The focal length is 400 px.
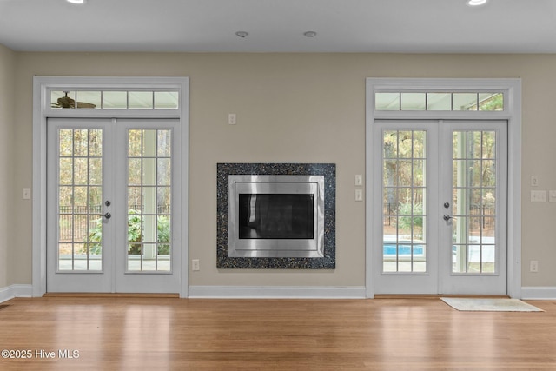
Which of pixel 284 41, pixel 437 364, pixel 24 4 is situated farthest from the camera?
pixel 284 41

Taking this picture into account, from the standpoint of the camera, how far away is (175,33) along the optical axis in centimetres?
379

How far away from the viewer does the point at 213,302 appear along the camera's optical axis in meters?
4.13

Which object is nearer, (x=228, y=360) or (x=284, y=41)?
(x=228, y=360)

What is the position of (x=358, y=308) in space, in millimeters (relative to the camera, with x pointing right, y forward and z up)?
(792, 3959, -1207)

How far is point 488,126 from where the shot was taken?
14.4ft

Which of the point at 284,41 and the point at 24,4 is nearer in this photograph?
the point at 24,4

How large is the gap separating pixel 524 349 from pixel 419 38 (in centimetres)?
283

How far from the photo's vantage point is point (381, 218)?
4398mm

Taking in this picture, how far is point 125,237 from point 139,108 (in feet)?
4.66

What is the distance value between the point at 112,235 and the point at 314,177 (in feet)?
7.49

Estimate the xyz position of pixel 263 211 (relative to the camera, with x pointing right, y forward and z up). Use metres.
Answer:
(-0.16, 4.36, -0.28)

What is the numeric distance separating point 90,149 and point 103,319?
184 cm

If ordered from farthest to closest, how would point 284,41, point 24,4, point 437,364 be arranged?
1. point 284,41
2. point 24,4
3. point 437,364

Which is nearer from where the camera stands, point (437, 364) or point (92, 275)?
point (437, 364)

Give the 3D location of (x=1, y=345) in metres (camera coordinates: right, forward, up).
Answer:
(-2.06, 2.99, -1.19)

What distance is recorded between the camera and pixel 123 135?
4387 millimetres

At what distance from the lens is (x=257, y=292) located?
169 inches

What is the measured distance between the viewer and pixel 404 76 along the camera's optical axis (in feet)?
14.2

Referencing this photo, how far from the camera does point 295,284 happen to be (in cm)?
431

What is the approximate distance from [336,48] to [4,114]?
351 cm

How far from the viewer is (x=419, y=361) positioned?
2.73 meters

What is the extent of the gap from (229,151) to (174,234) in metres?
1.08
